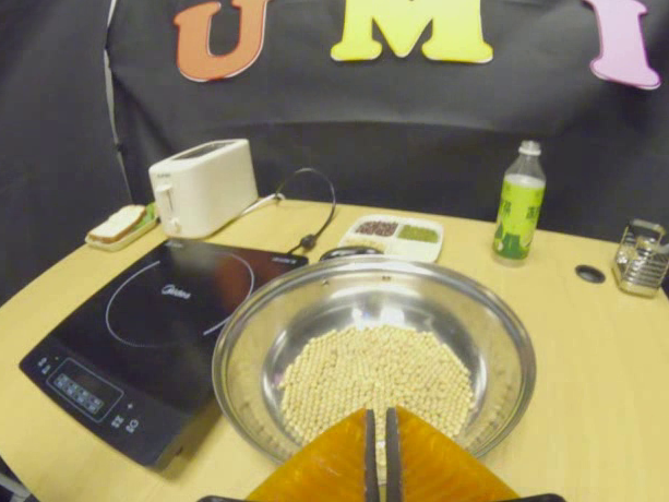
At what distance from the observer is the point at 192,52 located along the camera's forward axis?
0.733m

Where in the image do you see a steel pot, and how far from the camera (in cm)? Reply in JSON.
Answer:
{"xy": [372, 334], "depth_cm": 36.2}

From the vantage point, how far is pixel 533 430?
0.815 feet

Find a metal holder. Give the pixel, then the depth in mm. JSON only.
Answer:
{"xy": [643, 258], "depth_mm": 377}

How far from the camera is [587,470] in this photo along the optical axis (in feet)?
0.626

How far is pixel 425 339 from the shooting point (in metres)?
0.348

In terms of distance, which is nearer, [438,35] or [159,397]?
[159,397]

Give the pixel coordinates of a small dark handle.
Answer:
(351,251)

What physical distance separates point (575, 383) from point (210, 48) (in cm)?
106.0

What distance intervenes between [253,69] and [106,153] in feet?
1.686

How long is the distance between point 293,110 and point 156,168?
388 millimetres

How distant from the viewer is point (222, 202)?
644 mm

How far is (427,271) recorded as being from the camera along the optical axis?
0.368 m

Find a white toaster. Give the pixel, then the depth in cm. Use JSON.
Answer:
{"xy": [203, 186], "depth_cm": 58.0}

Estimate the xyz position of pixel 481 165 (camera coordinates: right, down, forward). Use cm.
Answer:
(32.5, -22.5, 71.8)

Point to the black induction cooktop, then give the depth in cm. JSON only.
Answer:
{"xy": [154, 323], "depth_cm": 34.4}

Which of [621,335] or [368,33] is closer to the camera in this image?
[621,335]

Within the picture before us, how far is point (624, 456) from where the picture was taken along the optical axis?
7.39 inches

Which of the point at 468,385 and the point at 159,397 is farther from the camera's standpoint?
the point at 468,385

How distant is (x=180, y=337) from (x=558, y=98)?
829 mm

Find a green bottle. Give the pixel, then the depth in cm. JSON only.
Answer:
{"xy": [517, 202], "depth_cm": 45.1}

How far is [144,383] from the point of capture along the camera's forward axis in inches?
10.56

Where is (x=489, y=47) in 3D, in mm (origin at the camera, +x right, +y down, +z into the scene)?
(314, -514, 587)
